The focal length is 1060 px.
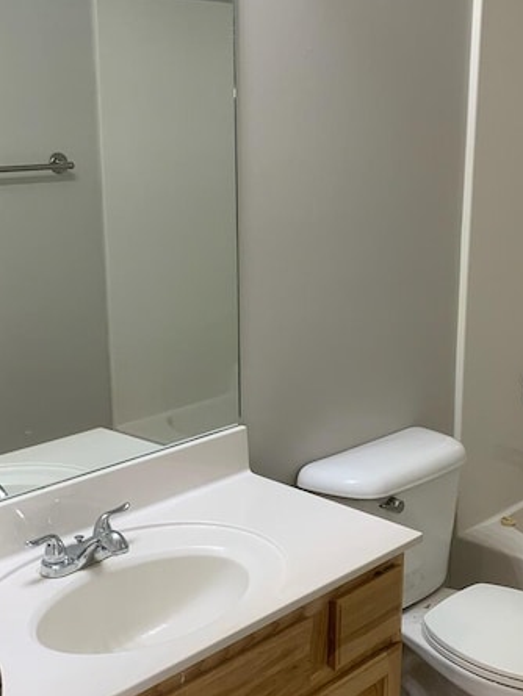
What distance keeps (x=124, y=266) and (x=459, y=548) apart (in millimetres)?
1265

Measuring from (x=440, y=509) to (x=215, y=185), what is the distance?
0.95 m

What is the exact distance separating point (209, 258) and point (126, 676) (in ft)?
2.96

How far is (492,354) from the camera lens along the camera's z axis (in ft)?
9.11

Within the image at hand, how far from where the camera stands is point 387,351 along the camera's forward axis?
249cm

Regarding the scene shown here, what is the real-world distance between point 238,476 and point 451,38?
114 cm

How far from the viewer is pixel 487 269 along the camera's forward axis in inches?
106

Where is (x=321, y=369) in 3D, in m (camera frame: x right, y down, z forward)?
(0.13, 0.05, 2.33)

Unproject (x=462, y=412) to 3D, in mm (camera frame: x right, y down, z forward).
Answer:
(524, 167, 2724)

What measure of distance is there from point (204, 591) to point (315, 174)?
0.90m

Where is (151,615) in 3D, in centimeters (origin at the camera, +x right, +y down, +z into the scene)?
(-19, 46, 183)

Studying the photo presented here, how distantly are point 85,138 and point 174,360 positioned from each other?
0.46 meters

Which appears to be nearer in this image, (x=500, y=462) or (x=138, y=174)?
(x=138, y=174)

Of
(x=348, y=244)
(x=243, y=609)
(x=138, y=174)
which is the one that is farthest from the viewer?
(x=348, y=244)

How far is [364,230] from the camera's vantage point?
2365 millimetres

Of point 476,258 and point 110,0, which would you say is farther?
point 476,258

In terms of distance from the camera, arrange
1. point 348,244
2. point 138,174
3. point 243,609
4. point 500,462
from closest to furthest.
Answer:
1. point 243,609
2. point 138,174
3. point 348,244
4. point 500,462

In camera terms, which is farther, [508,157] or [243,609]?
[508,157]

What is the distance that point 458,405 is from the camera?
2.72 metres

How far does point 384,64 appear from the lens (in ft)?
7.64

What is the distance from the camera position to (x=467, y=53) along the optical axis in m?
2.53

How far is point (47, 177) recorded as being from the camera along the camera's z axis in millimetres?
1845

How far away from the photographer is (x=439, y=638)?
2.23 m
